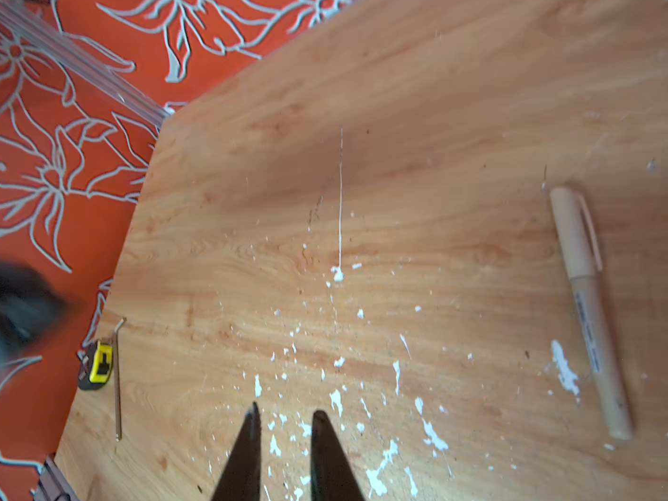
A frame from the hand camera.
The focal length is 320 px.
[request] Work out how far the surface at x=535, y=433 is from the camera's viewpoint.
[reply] about 8.3 in
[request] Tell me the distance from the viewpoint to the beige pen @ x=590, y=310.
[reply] about 8.2 in
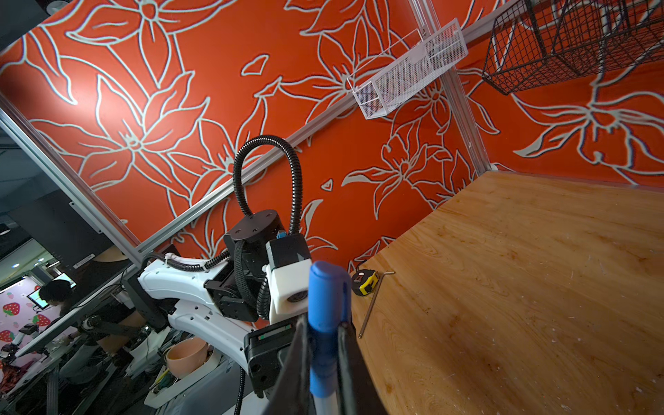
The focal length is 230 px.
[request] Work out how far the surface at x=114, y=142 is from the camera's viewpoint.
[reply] about 23.6 in
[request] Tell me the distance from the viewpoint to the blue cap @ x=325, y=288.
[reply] about 3.1 in
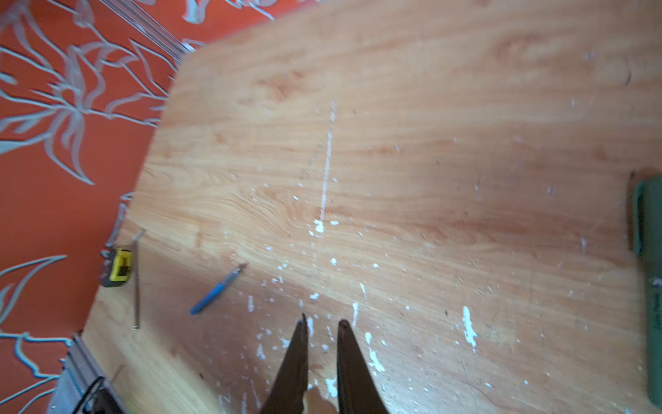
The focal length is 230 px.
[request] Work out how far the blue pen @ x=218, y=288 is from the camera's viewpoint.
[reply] about 13.4 in
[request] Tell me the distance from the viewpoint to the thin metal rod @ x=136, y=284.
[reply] about 18.4 in
